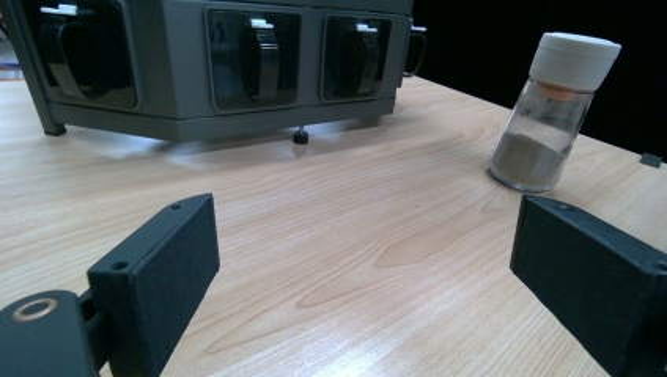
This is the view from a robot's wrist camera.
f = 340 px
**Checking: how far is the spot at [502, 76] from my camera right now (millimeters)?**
1152 millimeters or so.

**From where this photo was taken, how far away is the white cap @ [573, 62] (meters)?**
About 0.292 meters.

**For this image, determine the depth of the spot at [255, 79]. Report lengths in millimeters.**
Its depth is about 313 millimeters.

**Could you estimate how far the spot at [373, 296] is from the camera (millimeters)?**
Close to 210 millimeters.

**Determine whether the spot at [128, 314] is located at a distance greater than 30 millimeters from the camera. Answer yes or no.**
yes

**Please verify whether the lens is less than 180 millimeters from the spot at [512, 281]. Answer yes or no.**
no

